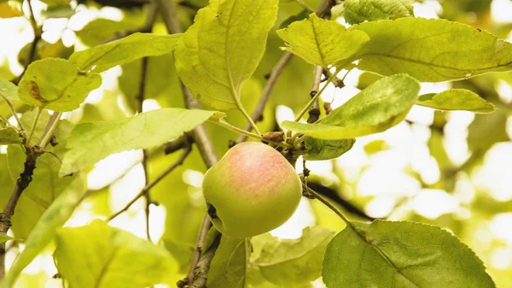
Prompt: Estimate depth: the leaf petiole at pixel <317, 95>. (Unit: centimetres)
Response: around 58.9 centimetres

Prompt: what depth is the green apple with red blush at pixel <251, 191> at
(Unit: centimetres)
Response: around 53.5 centimetres

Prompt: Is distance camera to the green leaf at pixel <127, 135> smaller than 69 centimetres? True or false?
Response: true

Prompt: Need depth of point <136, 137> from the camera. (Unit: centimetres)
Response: around 49.4 centimetres

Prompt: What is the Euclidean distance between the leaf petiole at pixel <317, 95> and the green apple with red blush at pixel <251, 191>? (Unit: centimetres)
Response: around 9.3 centimetres

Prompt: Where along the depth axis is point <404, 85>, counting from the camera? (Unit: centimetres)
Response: around 48.9 centimetres

